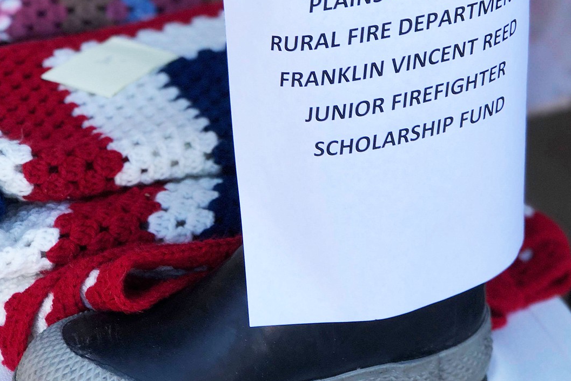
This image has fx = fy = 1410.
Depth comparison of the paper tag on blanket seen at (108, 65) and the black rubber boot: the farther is the paper tag on blanket.
